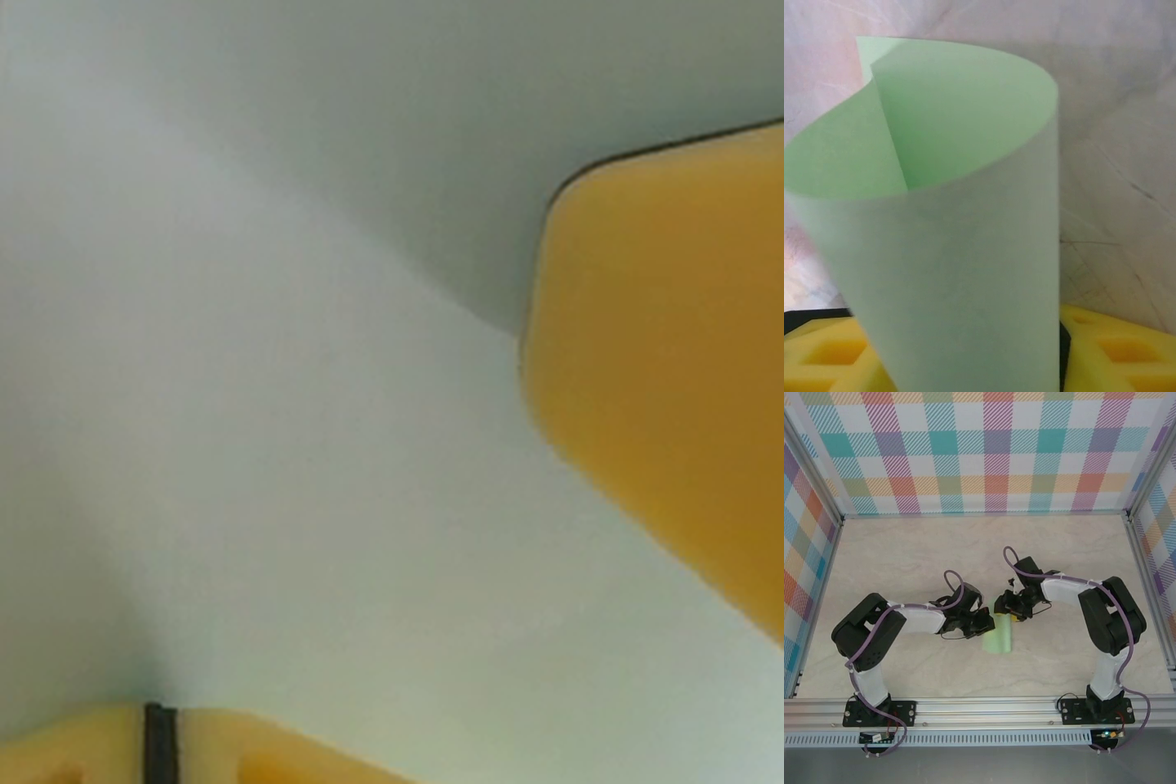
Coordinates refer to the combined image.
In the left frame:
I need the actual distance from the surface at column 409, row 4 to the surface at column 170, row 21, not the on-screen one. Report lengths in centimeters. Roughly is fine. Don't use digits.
two centimetres
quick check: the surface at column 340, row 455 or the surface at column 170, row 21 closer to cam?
the surface at column 170, row 21
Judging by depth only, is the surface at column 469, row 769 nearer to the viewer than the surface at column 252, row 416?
no
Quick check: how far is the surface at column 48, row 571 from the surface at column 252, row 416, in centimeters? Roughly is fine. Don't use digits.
two centimetres
